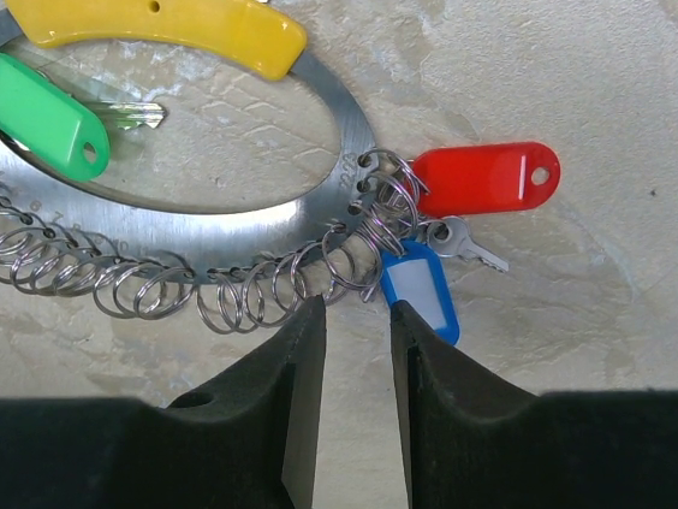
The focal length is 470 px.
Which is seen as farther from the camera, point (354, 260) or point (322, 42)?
point (354, 260)

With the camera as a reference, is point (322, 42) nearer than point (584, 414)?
No

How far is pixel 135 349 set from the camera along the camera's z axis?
0.606 ft

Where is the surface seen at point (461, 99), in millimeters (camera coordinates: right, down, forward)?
(37, -47, 141)

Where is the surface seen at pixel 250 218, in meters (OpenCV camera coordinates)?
(-0.029, -0.012, 0.158)

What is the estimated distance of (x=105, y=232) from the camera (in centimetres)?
16.3

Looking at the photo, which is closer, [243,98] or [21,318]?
[243,98]

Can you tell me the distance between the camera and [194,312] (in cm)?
17.7

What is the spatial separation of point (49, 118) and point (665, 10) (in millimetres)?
177

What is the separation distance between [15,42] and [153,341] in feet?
0.35

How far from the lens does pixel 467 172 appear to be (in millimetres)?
146

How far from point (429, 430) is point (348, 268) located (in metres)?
0.10

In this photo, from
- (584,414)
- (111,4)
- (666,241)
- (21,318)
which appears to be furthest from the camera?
(21,318)

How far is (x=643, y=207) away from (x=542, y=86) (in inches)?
2.15

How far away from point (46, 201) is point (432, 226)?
128 millimetres

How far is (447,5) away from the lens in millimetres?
131

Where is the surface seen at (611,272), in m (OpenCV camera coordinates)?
(0.096, 0.006, 0.162)

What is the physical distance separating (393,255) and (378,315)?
27 millimetres

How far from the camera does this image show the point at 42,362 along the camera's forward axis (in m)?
0.19

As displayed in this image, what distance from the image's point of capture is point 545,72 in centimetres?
13.7

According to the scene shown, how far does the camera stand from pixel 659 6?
12.8 centimetres

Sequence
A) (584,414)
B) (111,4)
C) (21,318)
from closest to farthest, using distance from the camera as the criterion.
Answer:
1. (584,414)
2. (111,4)
3. (21,318)

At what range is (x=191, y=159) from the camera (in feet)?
0.50
